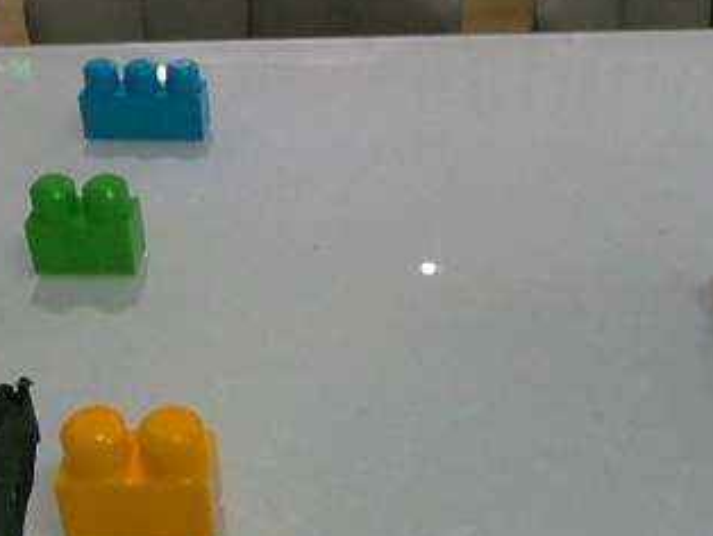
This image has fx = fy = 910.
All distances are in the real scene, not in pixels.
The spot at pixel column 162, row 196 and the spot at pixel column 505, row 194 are 24 centimetres apart.
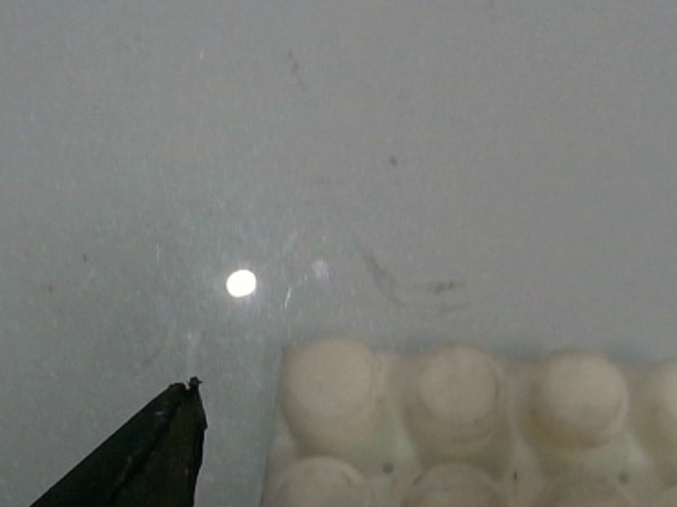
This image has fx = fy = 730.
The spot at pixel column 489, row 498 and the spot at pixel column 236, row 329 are 9 centimetres apart.
